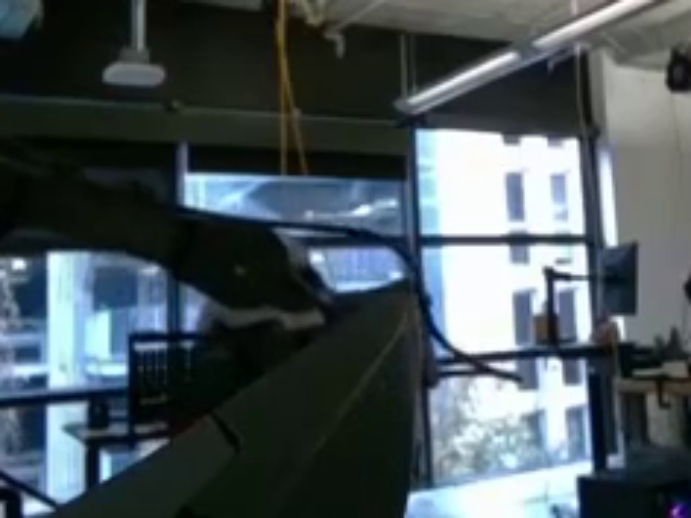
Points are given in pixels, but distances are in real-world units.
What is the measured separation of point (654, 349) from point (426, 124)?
1608 mm

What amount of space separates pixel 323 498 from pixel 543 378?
466.8 cm

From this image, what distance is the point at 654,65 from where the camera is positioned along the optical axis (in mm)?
4648

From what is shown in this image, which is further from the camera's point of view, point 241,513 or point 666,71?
point 666,71

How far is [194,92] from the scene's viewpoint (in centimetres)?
444.3

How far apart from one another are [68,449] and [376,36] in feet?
7.51

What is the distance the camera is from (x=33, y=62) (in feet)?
13.93

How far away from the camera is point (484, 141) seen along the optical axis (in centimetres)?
477.3

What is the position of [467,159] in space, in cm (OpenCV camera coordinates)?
(61.8, -50.1, 476.8)

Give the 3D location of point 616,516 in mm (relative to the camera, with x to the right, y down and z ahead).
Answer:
(1003, 955, 3481)

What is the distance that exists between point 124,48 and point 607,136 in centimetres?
228.5

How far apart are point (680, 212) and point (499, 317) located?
41.21 inches

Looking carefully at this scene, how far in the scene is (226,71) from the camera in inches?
176.95

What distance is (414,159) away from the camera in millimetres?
4726

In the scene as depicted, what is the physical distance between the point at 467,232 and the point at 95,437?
6.206ft

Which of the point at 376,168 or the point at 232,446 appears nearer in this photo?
the point at 232,446

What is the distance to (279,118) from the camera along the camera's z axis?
4561 mm

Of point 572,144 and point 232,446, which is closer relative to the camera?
point 232,446

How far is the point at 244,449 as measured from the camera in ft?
0.24

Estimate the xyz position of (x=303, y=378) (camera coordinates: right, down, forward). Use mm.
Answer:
(-3, 10, 86)

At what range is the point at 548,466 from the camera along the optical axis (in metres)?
4.57
